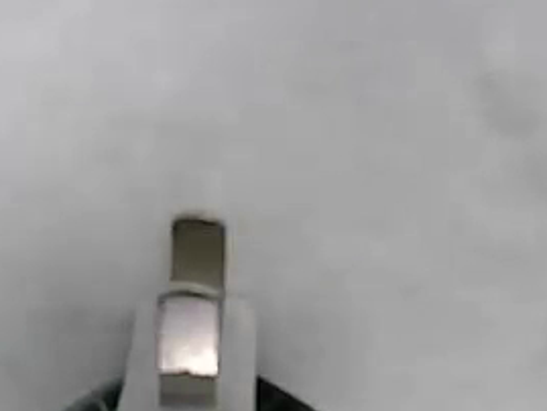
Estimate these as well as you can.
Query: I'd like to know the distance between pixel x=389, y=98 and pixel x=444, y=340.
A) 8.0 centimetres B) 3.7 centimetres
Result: B)
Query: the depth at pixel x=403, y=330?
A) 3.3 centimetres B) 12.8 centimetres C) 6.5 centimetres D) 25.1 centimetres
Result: B)
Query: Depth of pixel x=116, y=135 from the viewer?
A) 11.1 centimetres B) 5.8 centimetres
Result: A)
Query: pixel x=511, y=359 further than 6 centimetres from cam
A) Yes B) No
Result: A)
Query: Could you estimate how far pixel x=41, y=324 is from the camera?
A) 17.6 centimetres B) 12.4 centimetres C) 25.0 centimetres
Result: B)
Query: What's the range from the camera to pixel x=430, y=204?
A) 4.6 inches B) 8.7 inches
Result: A)
